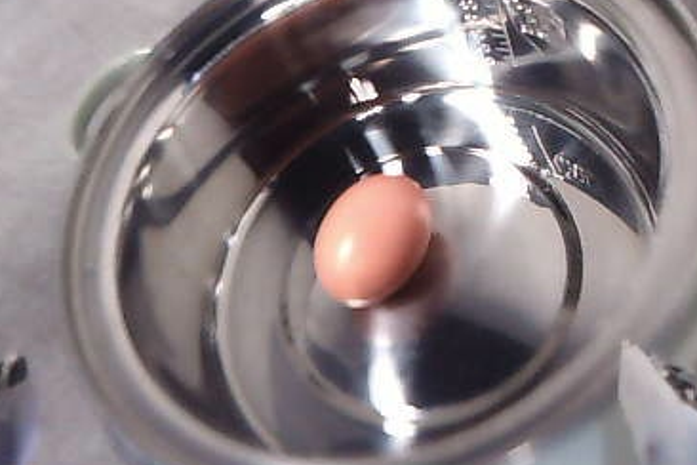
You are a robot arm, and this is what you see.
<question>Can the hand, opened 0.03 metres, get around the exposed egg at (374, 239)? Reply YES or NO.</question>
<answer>NO.</answer>
